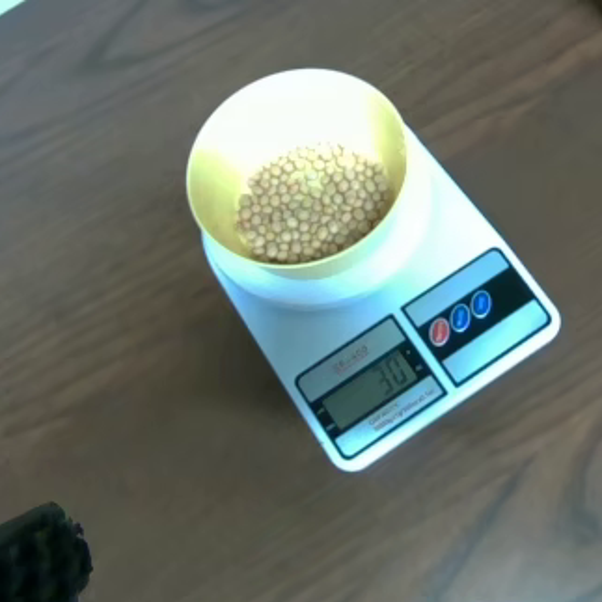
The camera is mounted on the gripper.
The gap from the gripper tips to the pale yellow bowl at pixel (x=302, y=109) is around 302 millimetres.
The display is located 244 millimetres from the end effector's fingertips.
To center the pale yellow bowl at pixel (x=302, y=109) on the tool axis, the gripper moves 40 millimetres left and 37 millimetres up.
